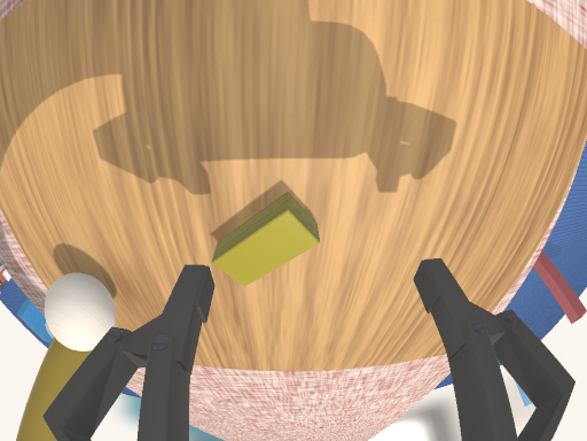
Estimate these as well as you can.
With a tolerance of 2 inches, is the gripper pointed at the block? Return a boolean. True
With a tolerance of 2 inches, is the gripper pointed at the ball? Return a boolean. False
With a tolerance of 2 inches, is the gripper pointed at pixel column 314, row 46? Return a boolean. False
